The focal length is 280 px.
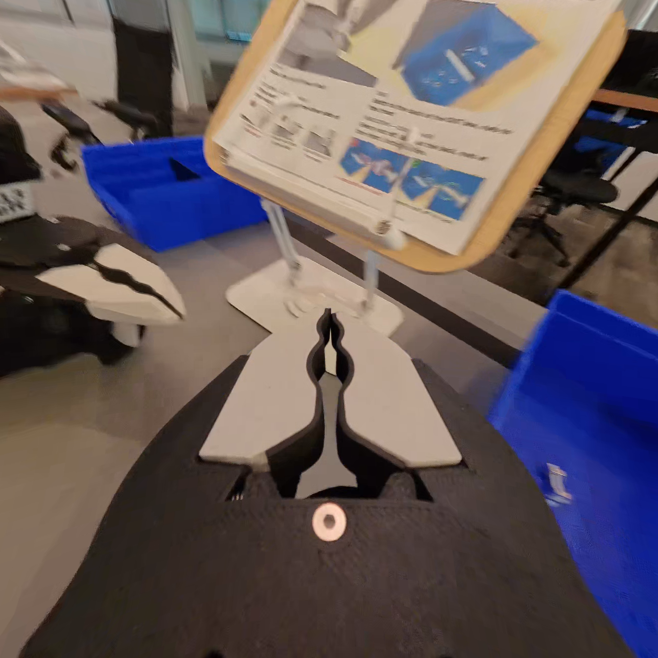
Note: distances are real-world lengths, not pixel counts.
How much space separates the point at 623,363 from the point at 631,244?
3.59 metres

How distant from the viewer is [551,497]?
0.26m

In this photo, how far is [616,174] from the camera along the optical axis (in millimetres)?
1961

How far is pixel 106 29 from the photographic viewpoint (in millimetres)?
3460

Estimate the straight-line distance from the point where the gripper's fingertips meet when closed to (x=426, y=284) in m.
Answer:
0.38

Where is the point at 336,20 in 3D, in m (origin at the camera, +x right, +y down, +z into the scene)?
(0.007, -0.308, 0.275)

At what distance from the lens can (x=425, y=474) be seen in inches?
2.44

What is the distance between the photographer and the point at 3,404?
0.26 m

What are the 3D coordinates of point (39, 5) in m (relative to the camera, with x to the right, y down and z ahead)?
(-3.204, -3.576, 3.053)

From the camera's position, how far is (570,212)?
3.07 meters

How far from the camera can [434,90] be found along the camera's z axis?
0.765ft

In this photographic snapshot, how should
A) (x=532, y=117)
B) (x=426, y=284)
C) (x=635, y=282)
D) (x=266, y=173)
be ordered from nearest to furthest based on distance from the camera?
1. (x=532, y=117)
2. (x=266, y=173)
3. (x=426, y=284)
4. (x=635, y=282)

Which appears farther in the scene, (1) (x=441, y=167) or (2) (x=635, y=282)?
(2) (x=635, y=282)

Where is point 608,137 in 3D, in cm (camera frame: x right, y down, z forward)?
(108.8, -74.4, 107.3)

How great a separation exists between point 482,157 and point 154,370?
0.37 meters

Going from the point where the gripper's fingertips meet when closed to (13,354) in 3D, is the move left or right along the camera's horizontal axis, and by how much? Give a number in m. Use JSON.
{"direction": "left", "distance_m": 0.279}

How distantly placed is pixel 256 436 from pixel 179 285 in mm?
406

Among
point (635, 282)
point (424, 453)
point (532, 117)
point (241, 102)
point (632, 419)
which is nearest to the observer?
point (424, 453)

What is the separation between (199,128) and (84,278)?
4441 mm

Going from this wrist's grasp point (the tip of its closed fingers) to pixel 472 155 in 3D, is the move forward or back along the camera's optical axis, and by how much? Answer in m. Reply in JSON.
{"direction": "forward", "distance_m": 0.070}

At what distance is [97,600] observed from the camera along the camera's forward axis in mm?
44

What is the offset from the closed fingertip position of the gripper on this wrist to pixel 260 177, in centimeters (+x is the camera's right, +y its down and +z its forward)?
(-6.6, -13.7, 11.9)

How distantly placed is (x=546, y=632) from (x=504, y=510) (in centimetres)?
1.9

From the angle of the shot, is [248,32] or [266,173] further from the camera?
[248,32]

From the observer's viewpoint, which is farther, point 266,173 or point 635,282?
point 635,282

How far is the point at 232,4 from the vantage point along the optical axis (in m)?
4.09

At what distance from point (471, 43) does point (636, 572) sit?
45.3cm
